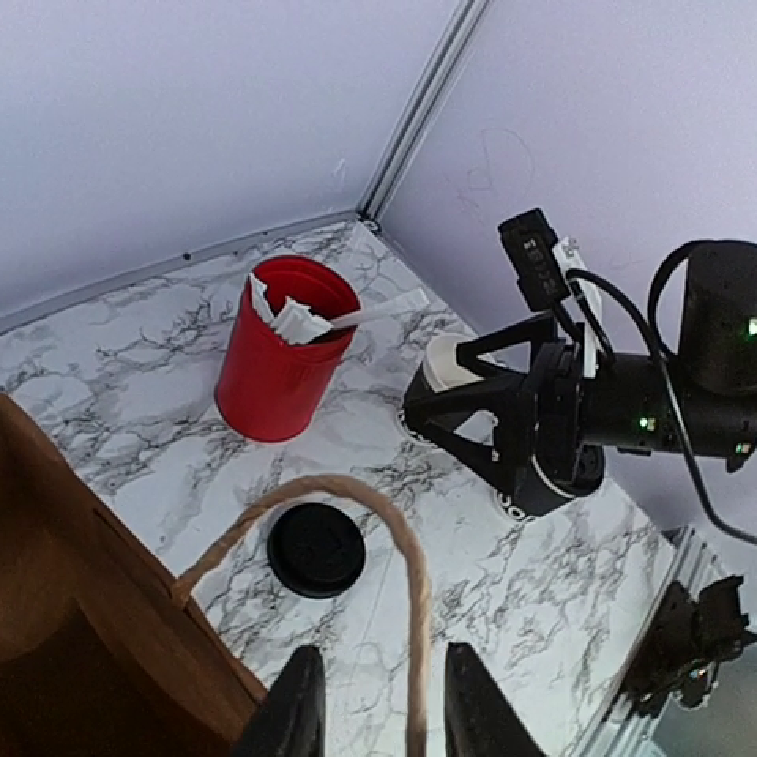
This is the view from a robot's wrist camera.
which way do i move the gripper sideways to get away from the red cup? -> right
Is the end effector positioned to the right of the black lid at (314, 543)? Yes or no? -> Yes
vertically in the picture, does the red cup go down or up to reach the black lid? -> down
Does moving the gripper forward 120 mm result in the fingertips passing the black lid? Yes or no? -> No
